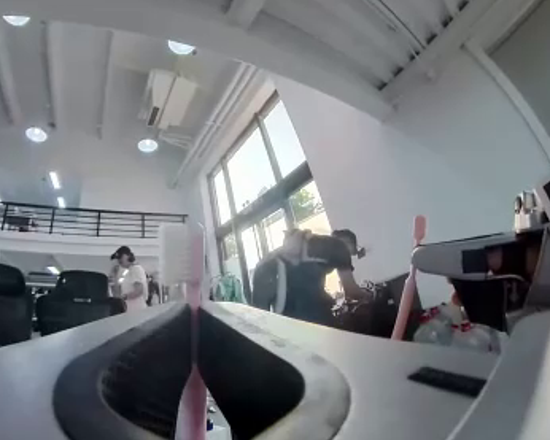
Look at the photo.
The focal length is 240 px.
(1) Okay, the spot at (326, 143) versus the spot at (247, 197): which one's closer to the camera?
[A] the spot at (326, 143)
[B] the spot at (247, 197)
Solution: [A] the spot at (326, 143)
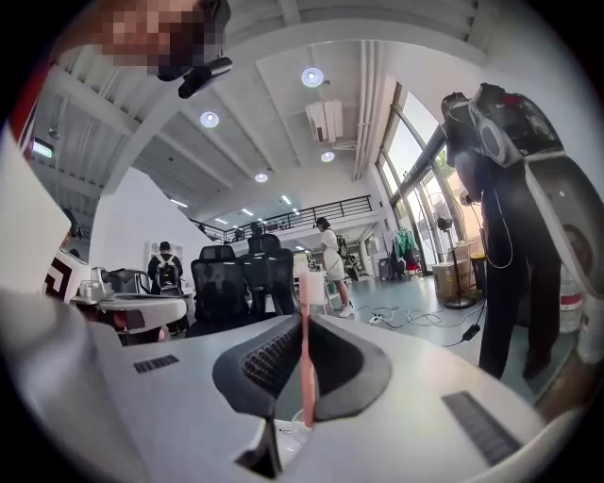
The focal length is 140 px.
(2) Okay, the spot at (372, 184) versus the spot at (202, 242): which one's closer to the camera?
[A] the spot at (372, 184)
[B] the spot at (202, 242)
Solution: [B] the spot at (202, 242)
